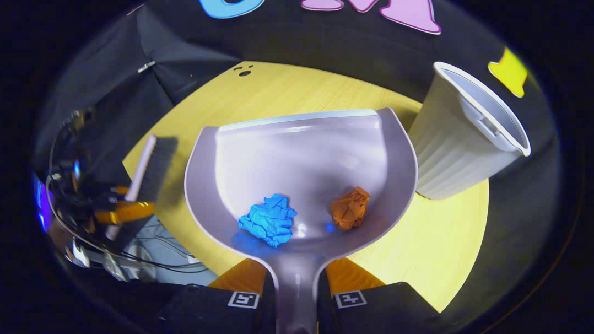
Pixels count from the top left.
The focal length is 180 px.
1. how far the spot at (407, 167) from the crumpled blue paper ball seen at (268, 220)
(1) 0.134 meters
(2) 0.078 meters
(1)
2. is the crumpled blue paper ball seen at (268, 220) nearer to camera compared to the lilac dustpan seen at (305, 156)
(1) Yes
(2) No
(1)
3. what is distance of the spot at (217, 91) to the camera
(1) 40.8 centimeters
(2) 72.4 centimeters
(1)
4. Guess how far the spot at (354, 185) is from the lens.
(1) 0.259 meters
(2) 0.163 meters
(2)
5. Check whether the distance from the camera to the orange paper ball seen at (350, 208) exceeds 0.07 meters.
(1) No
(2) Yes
(2)
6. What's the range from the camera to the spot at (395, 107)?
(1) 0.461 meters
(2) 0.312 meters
(2)
